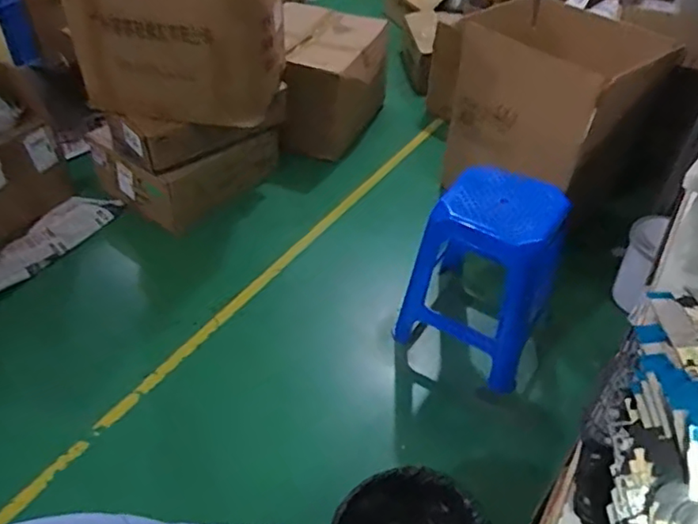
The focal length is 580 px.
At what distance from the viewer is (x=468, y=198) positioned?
1369 mm

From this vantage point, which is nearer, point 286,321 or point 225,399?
point 225,399

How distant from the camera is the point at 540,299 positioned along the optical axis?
144.2cm

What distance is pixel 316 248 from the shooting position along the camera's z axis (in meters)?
1.845

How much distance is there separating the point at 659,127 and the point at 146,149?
5.282ft

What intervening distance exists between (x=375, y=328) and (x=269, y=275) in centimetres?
36.7

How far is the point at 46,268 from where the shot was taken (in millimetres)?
1782

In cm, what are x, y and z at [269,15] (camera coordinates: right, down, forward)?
(-21.9, -67.9, 160.0)

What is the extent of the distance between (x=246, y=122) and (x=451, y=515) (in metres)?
1.245

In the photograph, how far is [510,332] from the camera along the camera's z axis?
4.692ft

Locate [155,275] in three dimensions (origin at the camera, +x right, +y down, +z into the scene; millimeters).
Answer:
(-602, 43, 1808)

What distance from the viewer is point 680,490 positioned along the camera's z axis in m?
0.397

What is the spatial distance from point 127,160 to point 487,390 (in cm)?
130.2

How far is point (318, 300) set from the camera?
170.0cm

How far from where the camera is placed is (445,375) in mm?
1500

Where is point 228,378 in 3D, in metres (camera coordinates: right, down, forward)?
(-0.315, 0.304, 1.516)

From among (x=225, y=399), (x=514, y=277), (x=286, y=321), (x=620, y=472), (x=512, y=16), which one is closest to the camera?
(x=620, y=472)

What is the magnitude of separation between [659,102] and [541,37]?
428mm

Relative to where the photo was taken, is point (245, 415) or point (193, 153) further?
point (193, 153)

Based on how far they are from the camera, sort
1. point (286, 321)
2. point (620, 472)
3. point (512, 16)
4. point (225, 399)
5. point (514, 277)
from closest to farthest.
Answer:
point (620, 472) → point (514, 277) → point (225, 399) → point (286, 321) → point (512, 16)

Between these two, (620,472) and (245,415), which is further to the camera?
(245,415)

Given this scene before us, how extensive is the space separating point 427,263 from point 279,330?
0.460 metres

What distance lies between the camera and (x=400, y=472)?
3.403ft
